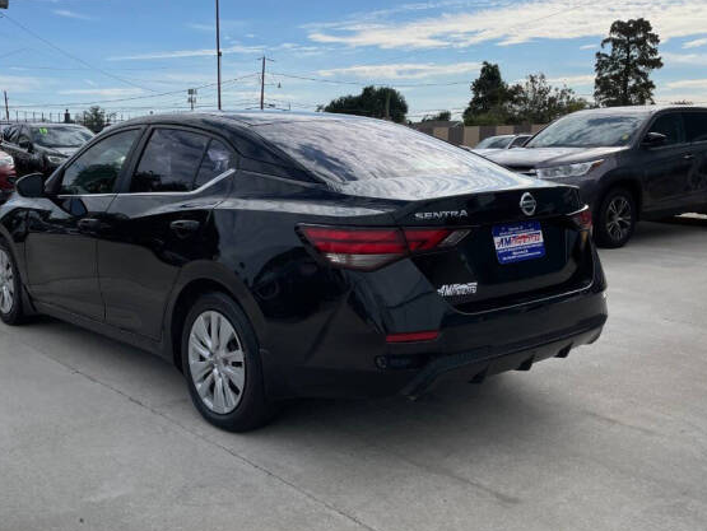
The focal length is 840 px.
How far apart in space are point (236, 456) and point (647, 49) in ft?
236

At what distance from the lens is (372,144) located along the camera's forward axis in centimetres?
453

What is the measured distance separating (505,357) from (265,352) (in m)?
1.06

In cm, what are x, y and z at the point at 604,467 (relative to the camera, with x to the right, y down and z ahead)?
(108, 87, 369)

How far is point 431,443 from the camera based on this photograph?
3.94 meters

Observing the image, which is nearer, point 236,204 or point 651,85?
point 236,204

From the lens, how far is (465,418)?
14.0ft

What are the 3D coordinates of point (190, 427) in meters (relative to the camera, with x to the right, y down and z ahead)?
(-0.81, 0.80, 4.12)

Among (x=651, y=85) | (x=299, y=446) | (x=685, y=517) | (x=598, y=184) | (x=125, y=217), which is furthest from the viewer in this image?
(x=651, y=85)

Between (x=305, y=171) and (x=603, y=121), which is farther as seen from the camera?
(x=603, y=121)

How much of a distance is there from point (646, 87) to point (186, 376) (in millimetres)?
70133

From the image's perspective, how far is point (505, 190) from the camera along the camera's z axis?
3.83 metres

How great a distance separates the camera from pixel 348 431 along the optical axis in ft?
13.4

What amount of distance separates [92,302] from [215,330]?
138 cm

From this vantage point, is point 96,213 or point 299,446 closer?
point 299,446

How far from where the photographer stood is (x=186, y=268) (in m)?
4.09

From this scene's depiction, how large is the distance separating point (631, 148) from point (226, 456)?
26.2 ft

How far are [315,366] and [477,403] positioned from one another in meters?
1.25

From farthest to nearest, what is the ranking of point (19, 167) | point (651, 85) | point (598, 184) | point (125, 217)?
1. point (651, 85)
2. point (19, 167)
3. point (598, 184)
4. point (125, 217)

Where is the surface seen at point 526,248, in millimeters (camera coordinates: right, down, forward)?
(796, -77, 3902)

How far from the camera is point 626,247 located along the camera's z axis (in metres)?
10.3

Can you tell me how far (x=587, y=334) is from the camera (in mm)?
4197

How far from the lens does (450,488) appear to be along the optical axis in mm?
3472
